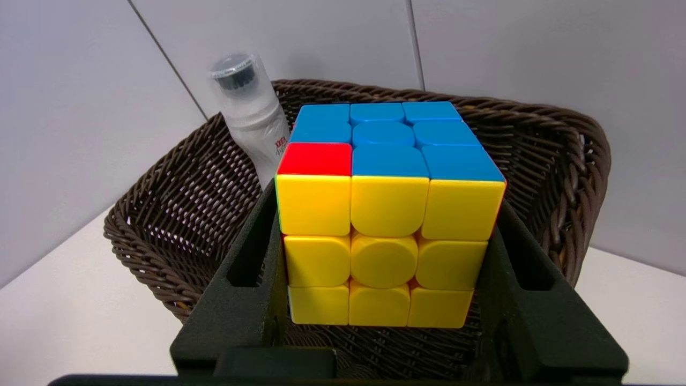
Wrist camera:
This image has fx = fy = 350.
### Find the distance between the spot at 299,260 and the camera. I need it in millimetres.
101 mm

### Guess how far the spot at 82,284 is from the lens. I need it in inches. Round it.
15 in

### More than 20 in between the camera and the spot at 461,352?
nope

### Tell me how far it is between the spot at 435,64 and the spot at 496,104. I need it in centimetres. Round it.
5 cm

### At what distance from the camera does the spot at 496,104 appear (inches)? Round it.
8 in

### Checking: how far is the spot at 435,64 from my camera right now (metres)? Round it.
0.23 m

